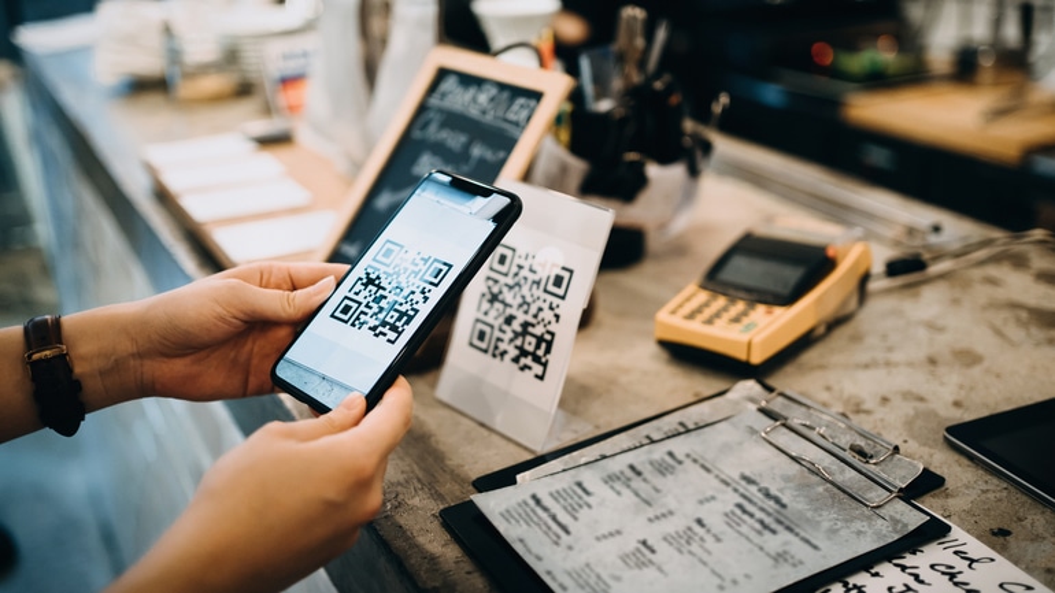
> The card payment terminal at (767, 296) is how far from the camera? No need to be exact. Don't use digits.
seventy-three centimetres
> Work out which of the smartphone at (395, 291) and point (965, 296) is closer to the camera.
the smartphone at (395, 291)
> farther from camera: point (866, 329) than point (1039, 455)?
yes
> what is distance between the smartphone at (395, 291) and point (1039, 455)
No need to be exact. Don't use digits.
thirty-six centimetres
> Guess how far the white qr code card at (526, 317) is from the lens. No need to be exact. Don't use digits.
sixty-seven centimetres
